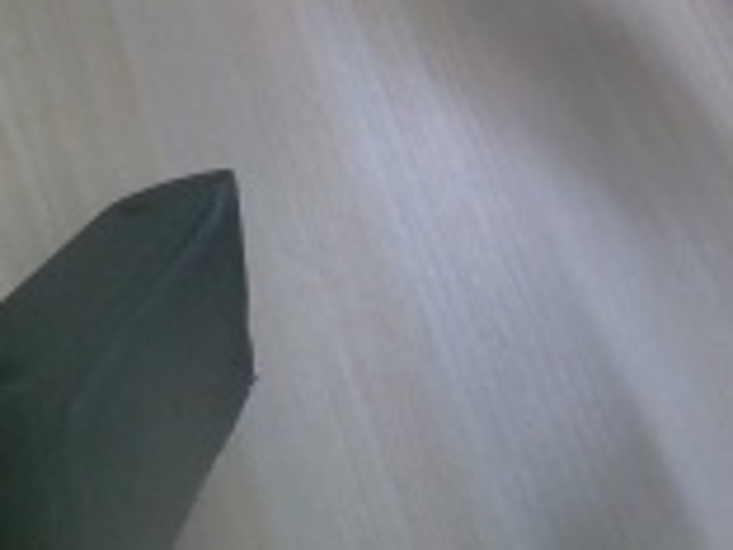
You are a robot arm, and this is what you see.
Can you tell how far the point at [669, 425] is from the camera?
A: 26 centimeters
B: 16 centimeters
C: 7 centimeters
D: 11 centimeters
B
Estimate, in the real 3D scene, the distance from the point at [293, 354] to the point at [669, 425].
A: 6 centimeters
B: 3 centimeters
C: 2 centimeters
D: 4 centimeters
A
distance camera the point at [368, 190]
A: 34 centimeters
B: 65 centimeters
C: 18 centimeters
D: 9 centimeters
C
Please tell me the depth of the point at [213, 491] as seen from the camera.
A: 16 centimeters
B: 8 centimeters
A
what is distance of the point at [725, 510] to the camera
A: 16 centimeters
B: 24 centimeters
A
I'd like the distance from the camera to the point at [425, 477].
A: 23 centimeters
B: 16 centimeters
B
